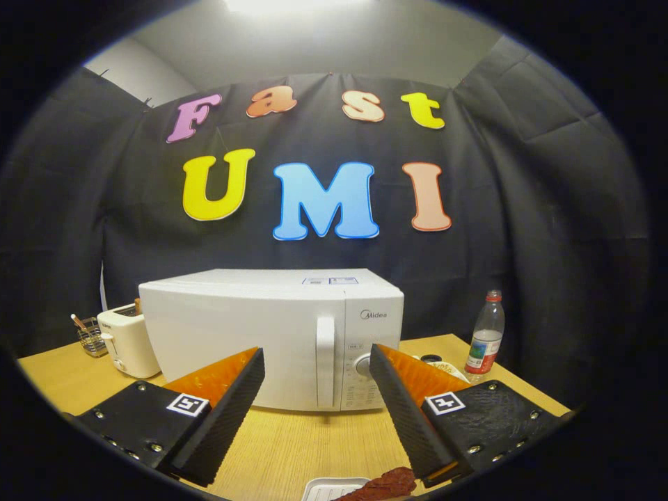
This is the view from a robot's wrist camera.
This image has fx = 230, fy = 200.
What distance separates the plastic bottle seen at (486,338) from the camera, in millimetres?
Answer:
304 mm, roughly.
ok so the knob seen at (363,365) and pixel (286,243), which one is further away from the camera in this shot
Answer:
It would be pixel (286,243).
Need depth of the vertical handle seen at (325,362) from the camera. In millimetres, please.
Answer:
I'd say 240 mm.
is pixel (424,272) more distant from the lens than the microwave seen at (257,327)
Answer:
Yep
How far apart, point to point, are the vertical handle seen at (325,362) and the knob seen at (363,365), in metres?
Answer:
I'd say 0.051 m.
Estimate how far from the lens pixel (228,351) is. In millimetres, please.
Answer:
Around 257 mm.
